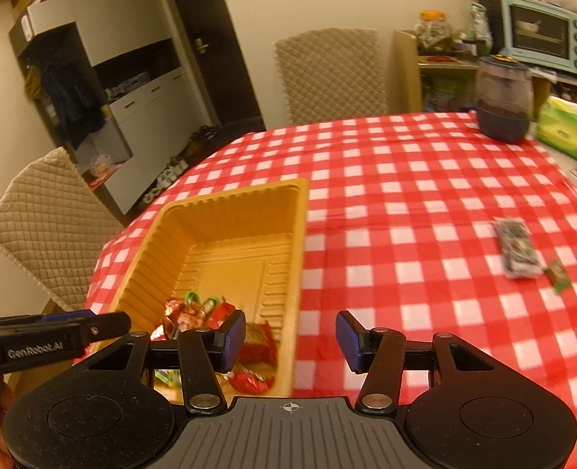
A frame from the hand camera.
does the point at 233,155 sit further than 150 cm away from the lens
no
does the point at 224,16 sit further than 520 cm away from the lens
no
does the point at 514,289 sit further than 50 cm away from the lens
no
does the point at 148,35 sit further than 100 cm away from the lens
yes
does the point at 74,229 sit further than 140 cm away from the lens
no
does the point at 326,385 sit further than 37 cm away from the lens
no
